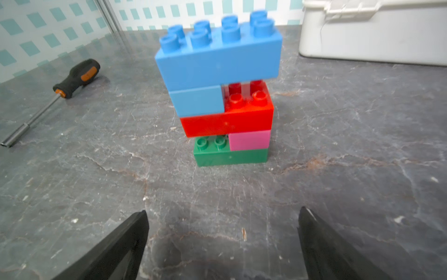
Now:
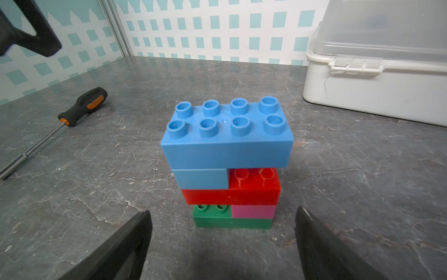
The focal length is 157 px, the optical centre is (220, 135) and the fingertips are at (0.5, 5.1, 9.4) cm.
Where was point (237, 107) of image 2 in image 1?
[227, 21]
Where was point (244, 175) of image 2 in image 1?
[239, 98]
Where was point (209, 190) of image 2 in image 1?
[206, 116]
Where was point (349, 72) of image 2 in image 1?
[345, 15]
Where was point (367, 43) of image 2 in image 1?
out of view
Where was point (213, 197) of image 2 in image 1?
[210, 124]
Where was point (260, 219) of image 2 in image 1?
[256, 150]
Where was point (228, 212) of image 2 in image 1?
[226, 146]
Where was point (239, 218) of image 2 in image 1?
[237, 150]
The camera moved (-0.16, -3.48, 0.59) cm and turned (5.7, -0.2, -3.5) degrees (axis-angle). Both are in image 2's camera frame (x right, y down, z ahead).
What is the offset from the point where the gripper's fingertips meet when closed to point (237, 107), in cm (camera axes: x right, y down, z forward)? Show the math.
Same point in image 1: (227, 21)
Lens distortion: small
Without the rotation = (227, 21) rotated by (-5.7, 0.2, 3.5) degrees = (233, 44)
Parallax in y = 44 - 107 = -63 px
Pixels from centre = 44 - 135 = -91 px
Depth = (focal length · move down - pixels from centre · move ahead) / parallax = (157 · (-3.48) - (-91) · 0.59) / (-63) = (-546.36 - (-53.69)) / (-63) = -492.67 / (-63) = 7.8 cm
Right of the camera = (x - centre x) · depth / focal length = (237 - 220) · 7.8 / 157 = 0.8 cm
Down from the camera = (y - centre y) · depth / focal length = (107 - 135) · 7.8 / 157 = -1.4 cm
Offset = (right, down, depth) - fingertips = (0.8, -1.4, 7.8) - (0.5, 5.1, 9.4) = (0.3, -6.5, -1.6) cm
Would the fingertips close on that exact spot? no
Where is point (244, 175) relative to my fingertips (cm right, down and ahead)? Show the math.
Same point in image 1: (239, 98)
Lens distortion: small, but non-square pixels can throw off triangulation
Depth by eye ≈ 10.0 cm
Right of the camera ≈ 1.6 cm
Down from the camera ≈ 2.3 cm
Offset = (right, down, depth) - fingertips = (1.6, 2.3, 10.0) - (0.5, 5.1, 9.4) = (1.1, -2.8, 0.6) cm
Would the fingertips close on that exact spot? no
